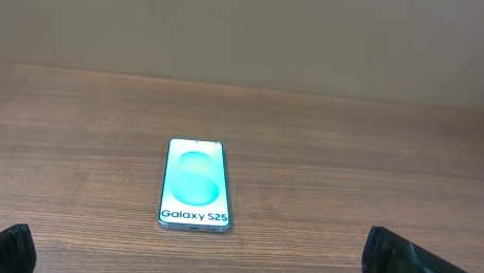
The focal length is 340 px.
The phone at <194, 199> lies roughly 26 centimetres from the fingertips.
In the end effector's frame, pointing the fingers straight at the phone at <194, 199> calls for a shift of 1 centimetre to the left and 15 centimetres down.
